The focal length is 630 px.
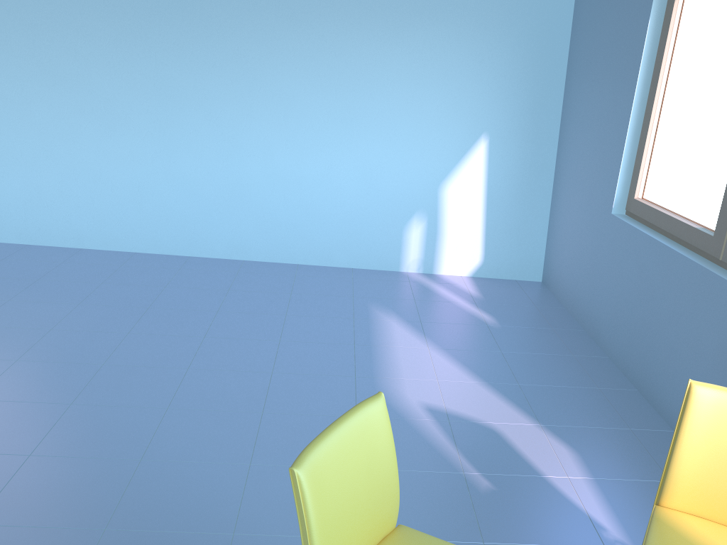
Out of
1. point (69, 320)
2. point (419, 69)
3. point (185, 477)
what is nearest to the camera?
point (185, 477)

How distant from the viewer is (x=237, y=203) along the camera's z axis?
4.38m

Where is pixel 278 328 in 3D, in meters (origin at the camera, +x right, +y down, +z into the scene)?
(-0.46, 0.31, 3.41)

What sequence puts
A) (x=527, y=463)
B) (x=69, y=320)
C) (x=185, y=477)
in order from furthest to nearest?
1. (x=69, y=320)
2. (x=527, y=463)
3. (x=185, y=477)

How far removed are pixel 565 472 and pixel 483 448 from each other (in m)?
0.31

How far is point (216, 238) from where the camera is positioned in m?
4.46

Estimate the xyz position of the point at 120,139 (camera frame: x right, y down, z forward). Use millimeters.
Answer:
(-1647, -902, 4265)

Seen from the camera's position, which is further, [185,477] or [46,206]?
[46,206]

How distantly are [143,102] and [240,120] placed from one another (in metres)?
0.65

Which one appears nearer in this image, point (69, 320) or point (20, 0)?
point (69, 320)

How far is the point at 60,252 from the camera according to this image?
4.39m

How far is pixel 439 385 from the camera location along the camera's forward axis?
2924mm

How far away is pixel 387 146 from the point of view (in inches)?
168

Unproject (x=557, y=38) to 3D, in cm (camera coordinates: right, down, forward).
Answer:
(129, -156, 419)

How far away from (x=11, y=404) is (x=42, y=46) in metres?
2.62

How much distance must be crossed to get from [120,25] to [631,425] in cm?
380

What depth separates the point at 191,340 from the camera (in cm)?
321

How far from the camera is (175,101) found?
418 centimetres

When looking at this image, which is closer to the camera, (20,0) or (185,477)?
(185,477)

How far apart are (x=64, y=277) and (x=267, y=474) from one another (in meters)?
2.40

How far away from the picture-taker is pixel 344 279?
14.0 ft

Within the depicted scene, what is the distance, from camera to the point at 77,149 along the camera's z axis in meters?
4.29

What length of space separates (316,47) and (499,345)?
2269 mm
